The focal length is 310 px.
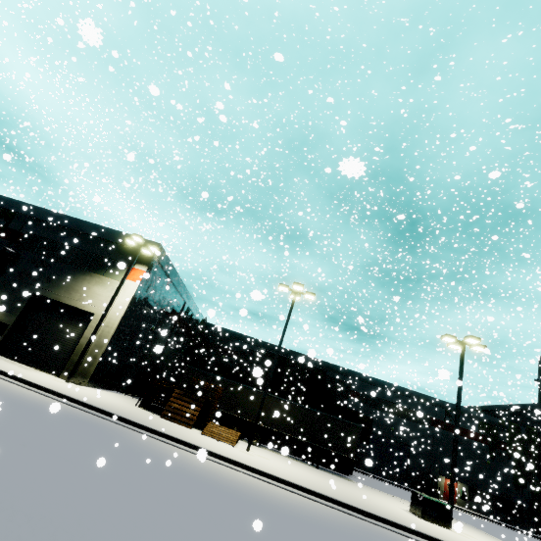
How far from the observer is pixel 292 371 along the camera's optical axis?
101ft

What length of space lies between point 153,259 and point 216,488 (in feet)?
58.6

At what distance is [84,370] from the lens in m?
19.6

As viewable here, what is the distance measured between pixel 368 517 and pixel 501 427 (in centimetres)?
3818

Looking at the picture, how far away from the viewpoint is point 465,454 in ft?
125

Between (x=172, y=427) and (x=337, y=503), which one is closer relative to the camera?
(x=337, y=503)

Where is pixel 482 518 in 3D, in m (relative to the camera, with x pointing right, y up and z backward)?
(22.28, -26.28, -32.98)

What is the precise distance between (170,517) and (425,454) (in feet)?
138

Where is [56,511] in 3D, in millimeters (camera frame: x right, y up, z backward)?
(-3193, -3594, -4453)

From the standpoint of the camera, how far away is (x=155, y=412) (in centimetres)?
1839

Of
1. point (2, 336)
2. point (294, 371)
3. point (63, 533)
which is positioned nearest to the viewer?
point (63, 533)

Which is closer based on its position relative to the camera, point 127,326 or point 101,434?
point 101,434

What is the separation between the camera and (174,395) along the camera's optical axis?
18.6 meters

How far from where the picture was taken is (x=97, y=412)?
13.1m

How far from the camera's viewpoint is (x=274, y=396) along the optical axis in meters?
25.7

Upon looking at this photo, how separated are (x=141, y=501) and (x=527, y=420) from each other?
60046 mm

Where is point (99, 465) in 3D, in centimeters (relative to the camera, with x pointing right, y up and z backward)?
(-267, -304, -470)

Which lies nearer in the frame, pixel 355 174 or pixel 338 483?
pixel 355 174

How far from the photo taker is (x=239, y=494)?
8.93 metres

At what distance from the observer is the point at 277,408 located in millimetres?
25344

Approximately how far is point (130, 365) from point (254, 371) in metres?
23.4

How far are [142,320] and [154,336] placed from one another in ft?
12.3

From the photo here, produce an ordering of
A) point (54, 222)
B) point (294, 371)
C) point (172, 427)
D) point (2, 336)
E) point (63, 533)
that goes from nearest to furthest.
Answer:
point (63, 533), point (172, 427), point (2, 336), point (54, 222), point (294, 371)
